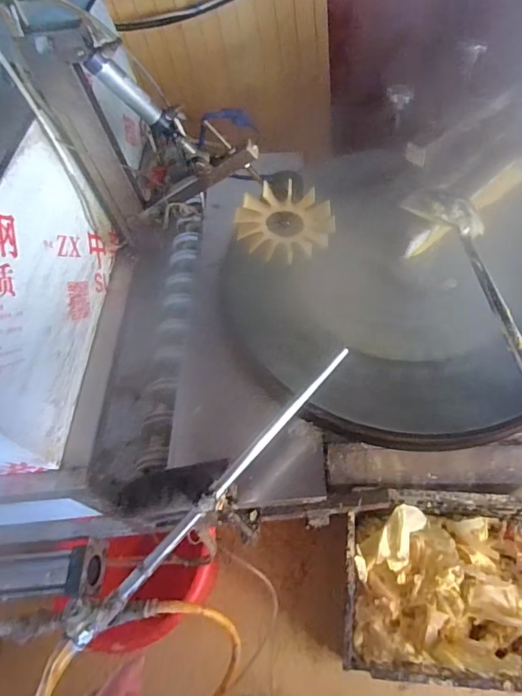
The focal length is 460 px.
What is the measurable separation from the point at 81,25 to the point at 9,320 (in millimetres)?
352

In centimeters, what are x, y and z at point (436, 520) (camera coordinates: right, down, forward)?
(44.0, 41.6, 114.2)

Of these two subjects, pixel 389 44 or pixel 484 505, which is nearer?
pixel 484 505

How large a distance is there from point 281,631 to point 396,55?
1.804 m

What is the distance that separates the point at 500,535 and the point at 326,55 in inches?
62.86

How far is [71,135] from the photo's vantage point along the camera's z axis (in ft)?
2.141

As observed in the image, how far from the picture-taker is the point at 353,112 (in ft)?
5.423

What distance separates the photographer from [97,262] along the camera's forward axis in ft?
2.501

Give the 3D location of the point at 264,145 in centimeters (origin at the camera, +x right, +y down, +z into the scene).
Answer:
(1.7, -80.9, 174.0)

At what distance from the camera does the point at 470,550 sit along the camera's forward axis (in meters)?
1.096

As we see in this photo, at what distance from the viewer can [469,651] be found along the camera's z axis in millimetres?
1048

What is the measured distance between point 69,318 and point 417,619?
98.8 cm

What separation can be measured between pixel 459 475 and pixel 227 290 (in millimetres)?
690

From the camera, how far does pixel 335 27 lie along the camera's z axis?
4.728ft

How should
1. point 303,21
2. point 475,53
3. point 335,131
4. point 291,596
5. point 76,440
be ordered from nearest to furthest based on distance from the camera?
1. point 76,440
2. point 475,53
3. point 291,596
4. point 303,21
5. point 335,131

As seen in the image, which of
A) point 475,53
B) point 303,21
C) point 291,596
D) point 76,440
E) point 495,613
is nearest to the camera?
point 76,440

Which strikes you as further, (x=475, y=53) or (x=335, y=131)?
(x=335, y=131)

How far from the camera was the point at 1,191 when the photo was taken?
21.62 inches

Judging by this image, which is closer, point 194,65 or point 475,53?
point 475,53

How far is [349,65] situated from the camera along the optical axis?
1522mm

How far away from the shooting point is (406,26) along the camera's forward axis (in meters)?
1.390

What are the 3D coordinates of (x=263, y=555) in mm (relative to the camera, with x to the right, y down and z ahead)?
(18, 525, 1277)

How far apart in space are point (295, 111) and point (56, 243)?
4.407ft
